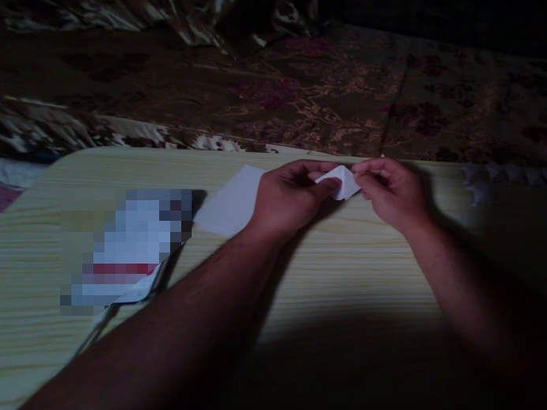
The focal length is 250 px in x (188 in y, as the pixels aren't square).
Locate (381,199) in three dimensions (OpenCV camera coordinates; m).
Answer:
(0.109, -0.005, 0.250)

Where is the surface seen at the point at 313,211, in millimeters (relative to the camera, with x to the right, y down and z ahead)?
(41, 10, 276)

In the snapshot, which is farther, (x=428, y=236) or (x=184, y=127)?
(x=184, y=127)

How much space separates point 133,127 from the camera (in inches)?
30.88

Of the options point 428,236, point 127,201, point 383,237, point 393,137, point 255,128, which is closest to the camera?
point 428,236

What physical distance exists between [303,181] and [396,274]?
187 millimetres

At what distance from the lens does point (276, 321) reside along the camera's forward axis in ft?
0.932

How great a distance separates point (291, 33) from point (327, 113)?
56.6 centimetres

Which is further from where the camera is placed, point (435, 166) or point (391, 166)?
point (435, 166)

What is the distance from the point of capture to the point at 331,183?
0.943 feet

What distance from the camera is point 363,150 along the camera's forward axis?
600mm

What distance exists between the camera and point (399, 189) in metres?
0.246

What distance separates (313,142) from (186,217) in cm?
40.4

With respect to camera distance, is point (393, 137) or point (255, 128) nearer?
point (393, 137)

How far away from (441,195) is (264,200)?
0.802ft

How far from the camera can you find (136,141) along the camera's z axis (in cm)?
87.9

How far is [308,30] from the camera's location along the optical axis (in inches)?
35.20

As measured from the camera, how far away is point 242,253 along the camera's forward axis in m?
0.268

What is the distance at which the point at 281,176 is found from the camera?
0.283 metres

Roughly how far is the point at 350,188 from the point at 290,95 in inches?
24.38

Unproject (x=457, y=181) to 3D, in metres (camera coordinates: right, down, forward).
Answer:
(0.267, -0.043, 0.313)

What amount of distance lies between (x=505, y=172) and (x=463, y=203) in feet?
0.384

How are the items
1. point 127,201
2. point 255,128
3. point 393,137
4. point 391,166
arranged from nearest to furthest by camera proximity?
1. point 391,166
2. point 127,201
3. point 393,137
4. point 255,128
